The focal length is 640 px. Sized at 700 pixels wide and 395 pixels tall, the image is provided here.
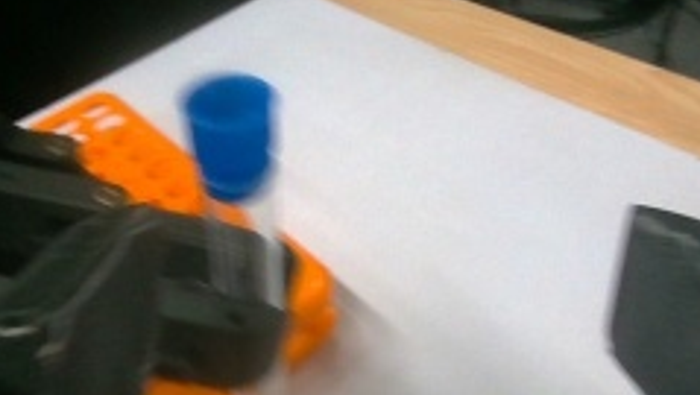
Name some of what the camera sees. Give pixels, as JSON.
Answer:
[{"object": "blurred tube", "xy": [232, 138]}]

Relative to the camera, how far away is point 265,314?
13.1 centimetres

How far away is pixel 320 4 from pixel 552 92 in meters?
0.223

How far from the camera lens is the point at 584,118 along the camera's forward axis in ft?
1.354

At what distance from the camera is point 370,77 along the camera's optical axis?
1.565 feet

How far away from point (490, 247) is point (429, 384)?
0.293 ft

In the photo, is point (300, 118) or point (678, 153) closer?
point (678, 153)

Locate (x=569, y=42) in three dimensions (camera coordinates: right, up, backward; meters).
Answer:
(0.173, 0.122, -0.512)

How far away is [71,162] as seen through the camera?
0.537 ft

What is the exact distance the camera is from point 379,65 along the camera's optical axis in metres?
0.486

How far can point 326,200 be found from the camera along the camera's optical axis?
38.8 cm

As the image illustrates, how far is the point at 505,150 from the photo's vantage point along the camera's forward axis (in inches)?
15.73

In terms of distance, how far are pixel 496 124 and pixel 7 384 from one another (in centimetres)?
38.6

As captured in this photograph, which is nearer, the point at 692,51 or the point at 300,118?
the point at 300,118

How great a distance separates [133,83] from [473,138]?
0.282m

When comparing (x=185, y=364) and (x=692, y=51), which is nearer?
(x=185, y=364)

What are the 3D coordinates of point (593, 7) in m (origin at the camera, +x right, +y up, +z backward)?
(0.611, 0.480, -1.640)

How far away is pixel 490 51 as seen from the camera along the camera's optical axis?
515 millimetres
